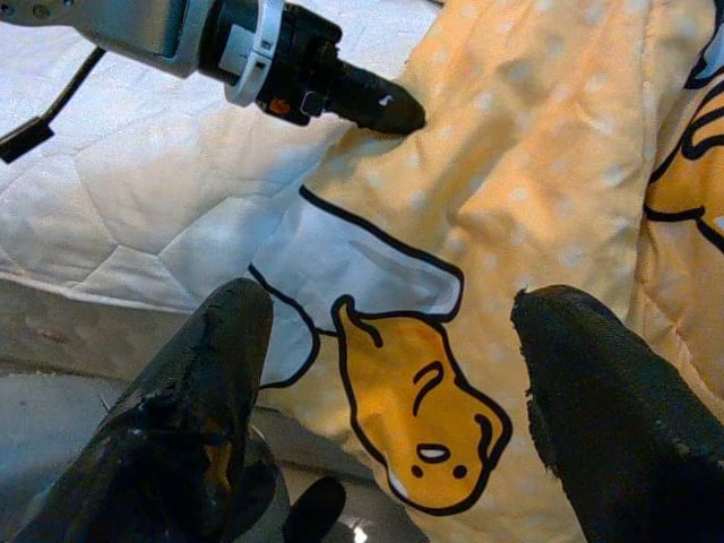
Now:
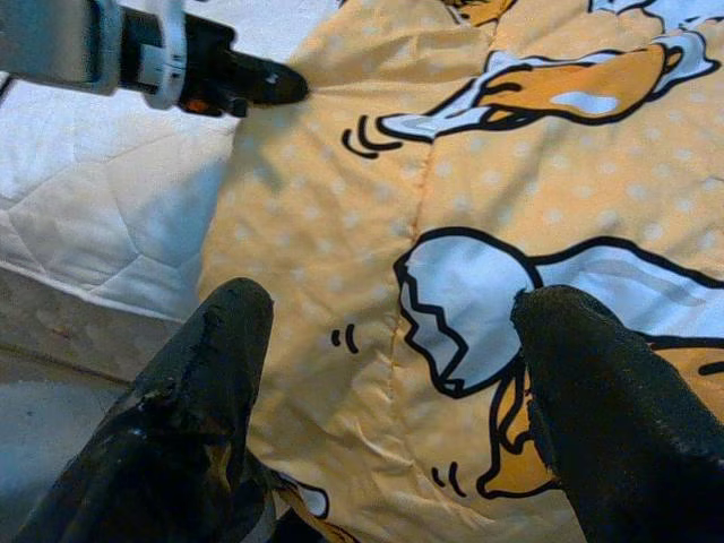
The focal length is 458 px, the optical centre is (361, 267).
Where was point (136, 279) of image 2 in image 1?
[117, 271]
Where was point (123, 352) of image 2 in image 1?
[117, 349]
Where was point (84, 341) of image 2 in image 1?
[76, 342]
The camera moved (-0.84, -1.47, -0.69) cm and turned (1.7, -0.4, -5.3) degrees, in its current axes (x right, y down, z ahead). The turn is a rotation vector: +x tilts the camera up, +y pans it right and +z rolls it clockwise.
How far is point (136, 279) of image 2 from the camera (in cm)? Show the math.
Match in image 1: (117, 271)
Lens distortion: small
Without the rotation = (117, 271) rotated by (-1.7, 0.4, 5.3) degrees = (121, 262)
Parallax in y = 262 - 279 = -17 px
Pixels from centre = 262 - 267 = -5 px
Depth = (focal length * move down - pixels from centre * move ahead) / parallax = (458 * (-1.47) - (-5) * (-0.69)) / (-17) = (-673.26 - 3.45) / (-17) = -676.71 / (-17) = 39.8 cm
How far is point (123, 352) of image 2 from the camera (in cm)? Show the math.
Match in image 1: (117, 349)
Lens distortion: small
Without the rotation = (117, 349) rotated by (-1.7, 0.4, 5.3) degrees = (113, 340)
Parallax in y = 340 - 352 = -12 px
Pixels from centre = 340 - 267 = 73 px
Depth = (focal length * move down - pixels from centre * move ahead) / parallax = (458 * (-1.47) - 73 * (-0.69)) / (-12) = (-673.26 - (-50.37)) / (-12) = -622.89 / (-12) = 51.9 cm
